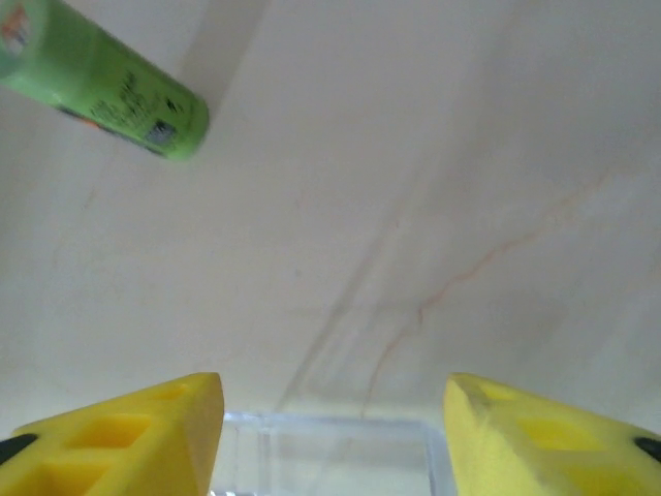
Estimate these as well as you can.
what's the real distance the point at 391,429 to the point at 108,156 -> That's roughly 27.6cm.
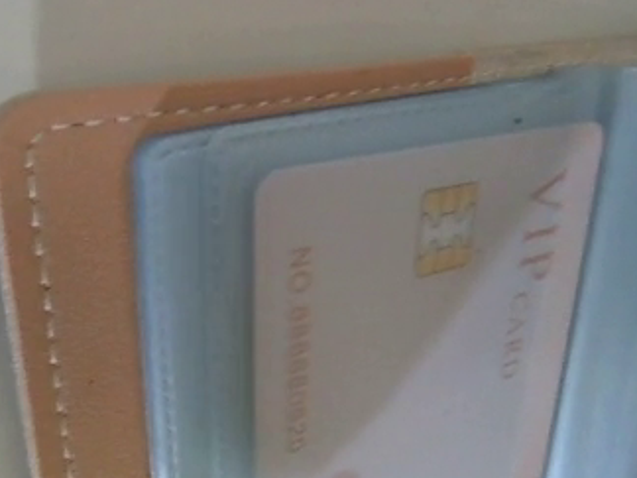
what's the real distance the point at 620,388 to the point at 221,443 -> That's roughly 7.7cm.
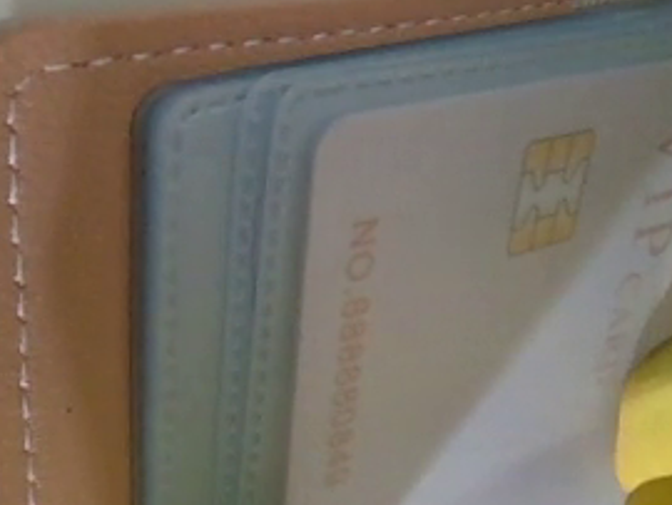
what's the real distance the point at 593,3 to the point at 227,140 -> That's roughly 4.5cm.
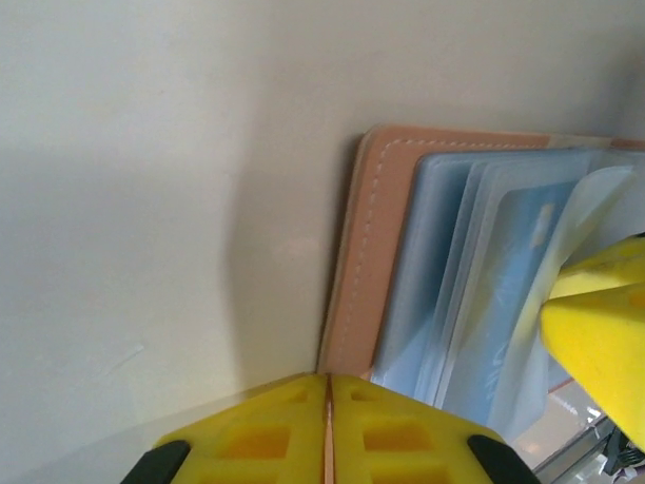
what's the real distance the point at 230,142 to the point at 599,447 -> That's roughly 34.9cm.
